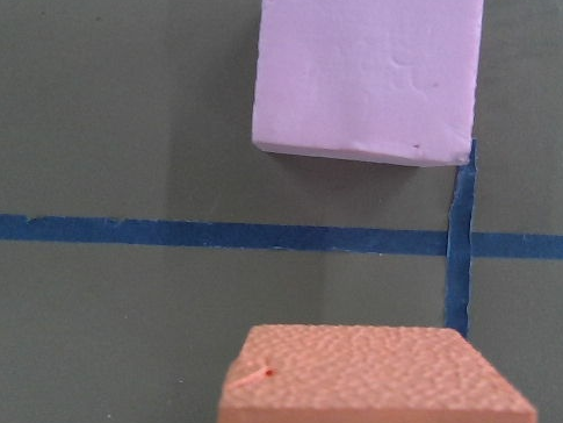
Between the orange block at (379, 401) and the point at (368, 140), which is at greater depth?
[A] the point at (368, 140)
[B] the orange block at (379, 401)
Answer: [A]
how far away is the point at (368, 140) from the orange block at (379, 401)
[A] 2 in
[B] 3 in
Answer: [B]
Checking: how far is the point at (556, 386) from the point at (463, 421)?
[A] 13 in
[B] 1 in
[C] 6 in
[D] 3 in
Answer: [C]
